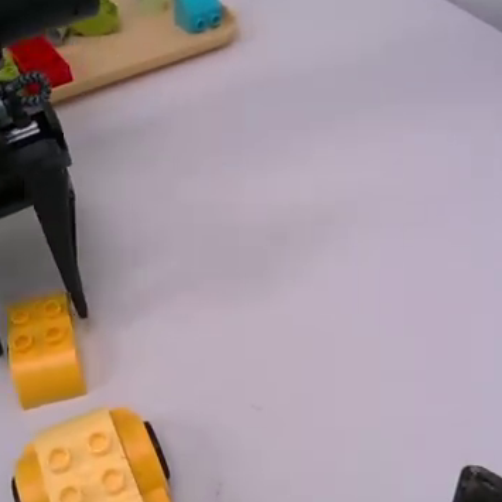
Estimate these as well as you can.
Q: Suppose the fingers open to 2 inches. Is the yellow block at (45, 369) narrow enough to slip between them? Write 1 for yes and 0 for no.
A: 1
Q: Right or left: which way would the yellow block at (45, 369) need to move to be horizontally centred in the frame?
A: Right
